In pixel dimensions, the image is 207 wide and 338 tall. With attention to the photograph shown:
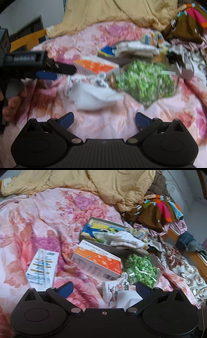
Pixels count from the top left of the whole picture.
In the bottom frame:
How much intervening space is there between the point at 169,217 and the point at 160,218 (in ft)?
0.250

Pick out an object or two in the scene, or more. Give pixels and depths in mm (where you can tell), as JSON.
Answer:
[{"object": "pink floral bedspread", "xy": [38, 221], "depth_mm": 274}, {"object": "white box", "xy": [42, 268], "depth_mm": 145}, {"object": "colourful flat box", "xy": [100, 229], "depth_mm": 459}, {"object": "tissue pack", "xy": [114, 292], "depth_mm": 173}, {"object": "tan quilt", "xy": [90, 183], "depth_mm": 531}, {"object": "wooden bed rail", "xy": [194, 256]}]

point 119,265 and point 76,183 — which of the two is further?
point 76,183

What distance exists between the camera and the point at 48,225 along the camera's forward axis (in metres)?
0.298

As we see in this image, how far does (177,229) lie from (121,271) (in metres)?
0.651

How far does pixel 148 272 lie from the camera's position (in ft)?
0.896

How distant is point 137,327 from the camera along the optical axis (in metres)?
0.043

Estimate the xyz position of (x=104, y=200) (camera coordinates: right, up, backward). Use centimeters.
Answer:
(-0.5, 40.9, -59.4)

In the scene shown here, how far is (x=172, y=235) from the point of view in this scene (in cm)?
54.0

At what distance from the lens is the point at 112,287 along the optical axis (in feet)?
0.560

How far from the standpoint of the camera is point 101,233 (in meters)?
0.359

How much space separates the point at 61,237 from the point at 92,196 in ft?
1.552

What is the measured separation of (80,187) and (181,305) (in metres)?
0.716

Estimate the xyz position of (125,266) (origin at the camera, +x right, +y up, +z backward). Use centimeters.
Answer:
(6.2, -2.3, -28.9)

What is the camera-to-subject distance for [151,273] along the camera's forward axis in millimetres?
275

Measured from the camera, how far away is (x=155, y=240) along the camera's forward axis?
566 mm

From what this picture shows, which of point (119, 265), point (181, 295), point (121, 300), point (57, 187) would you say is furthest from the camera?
point (57, 187)
